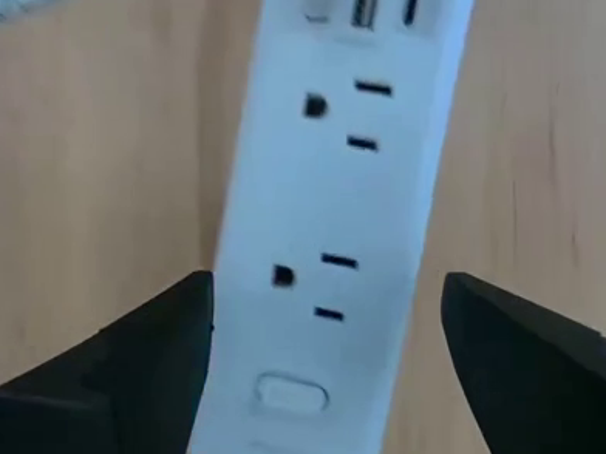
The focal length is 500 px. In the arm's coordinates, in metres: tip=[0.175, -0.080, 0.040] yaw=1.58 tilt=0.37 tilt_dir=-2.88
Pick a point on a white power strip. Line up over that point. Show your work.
White power strip: pixel (330, 190)
Going straight down, the gripper lands at: (317, 294)
Error right in the picture ≈ 0.003 m
Error up in the picture ≈ 0.023 m
Picture right, in the arm's axes = (cos(yaw), sin(yaw)) = (cos(1.58), sin(1.58)) = (-0.009, 1.000)
Picture up, in the arm's axes = (-sin(yaw), cos(yaw)) = (-1.000, -0.009)
Move = error right × picture right + error up × picture up = 0.003 × (-0.009, 1.000) + 0.023 × (-1.000, -0.009) = (-0.023, 0.003) m
New position = tip + move = (0.175, -0.080) + (-0.023, 0.003) = (0.152, -0.077) m
Length of the move = √((-0.023)² + 0.003²) = 0.023 m
Lined up before moving (within 0.02 m)? 0.023 ≥ 0.02, so no
